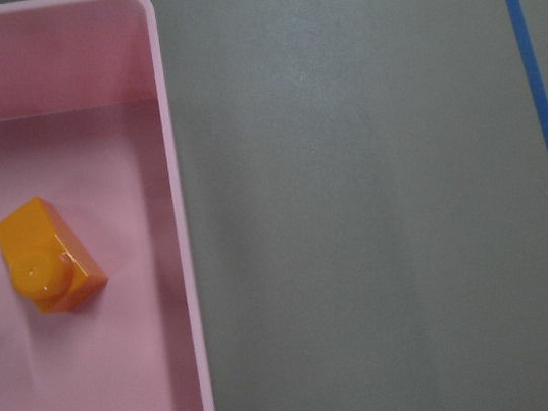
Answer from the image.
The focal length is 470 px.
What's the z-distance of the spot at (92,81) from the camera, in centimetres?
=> 27.9cm
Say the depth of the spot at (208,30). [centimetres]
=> 32.6cm
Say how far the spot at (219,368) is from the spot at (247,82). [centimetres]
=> 18.7cm
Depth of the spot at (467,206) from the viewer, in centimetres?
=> 31.5cm
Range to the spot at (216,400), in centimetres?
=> 28.2cm
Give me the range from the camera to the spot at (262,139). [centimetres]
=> 31.4cm
